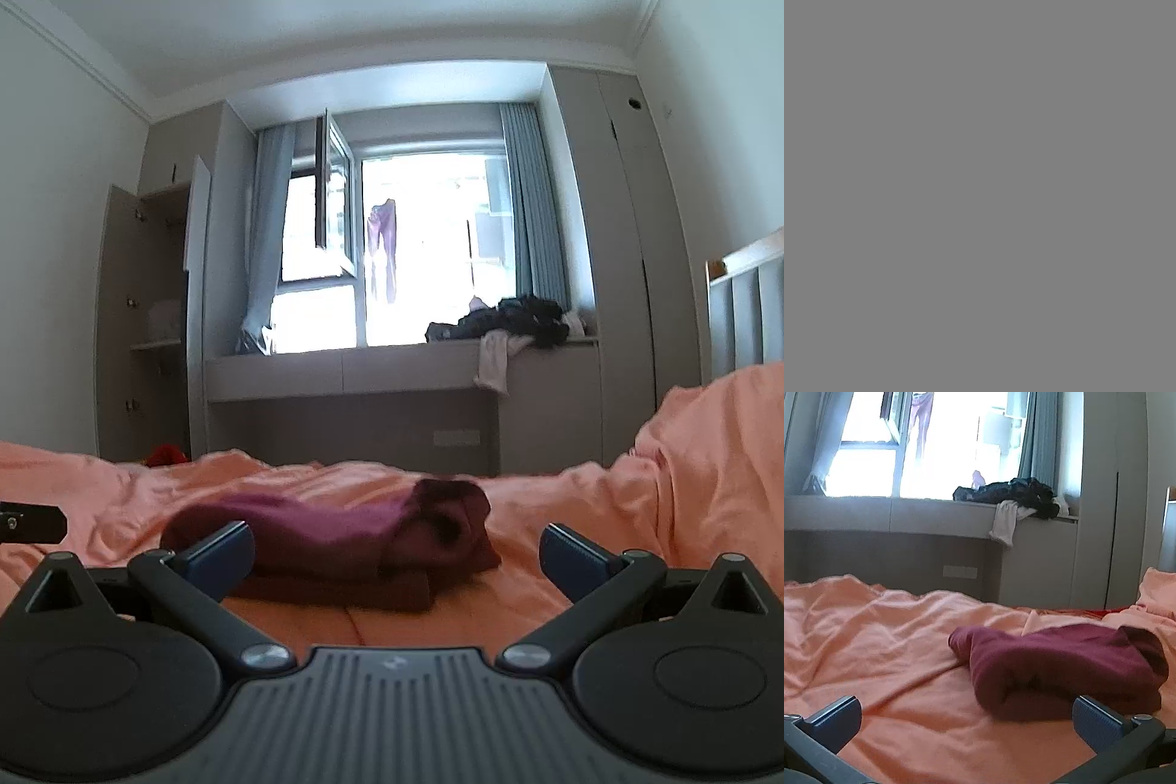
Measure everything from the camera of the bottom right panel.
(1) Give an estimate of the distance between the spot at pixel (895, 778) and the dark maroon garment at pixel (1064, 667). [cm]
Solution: They're about 16.4 cm apart.
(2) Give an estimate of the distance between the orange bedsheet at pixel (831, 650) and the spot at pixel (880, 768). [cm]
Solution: They're about 31.9 cm apart.
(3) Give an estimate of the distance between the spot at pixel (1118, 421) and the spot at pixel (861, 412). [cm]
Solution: They're about 201.8 cm apart.
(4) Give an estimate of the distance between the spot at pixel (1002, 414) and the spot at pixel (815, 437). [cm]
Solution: They're about 168.7 cm apart.
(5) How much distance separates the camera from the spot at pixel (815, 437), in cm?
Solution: The spot at pixel (815, 437) sits about 208.2 cm away.
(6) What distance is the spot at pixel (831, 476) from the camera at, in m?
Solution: It's roughly 2.365 m from the lens.
